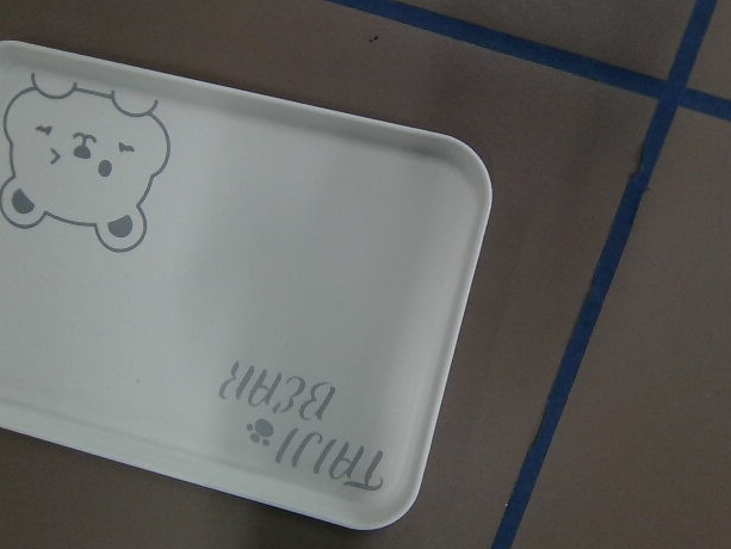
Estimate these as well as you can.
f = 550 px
Input: Tell me the distance between the camera and point (441, 116). In inches, please. Round it.
Output: 12 inches
Input: How far would I have to move to get from point (346, 127) to point (311, 477) in a straight line? In inches, please. Round it.
Output: 8 inches
Input: Could you tell me how far apart point (441, 116) and point (636, 103) really are? In inches, please. Round it.
Output: 4 inches
Input: Tell me the distance from the viewpoint to point (636, 103). In inches, please. Round it.
Output: 11 inches
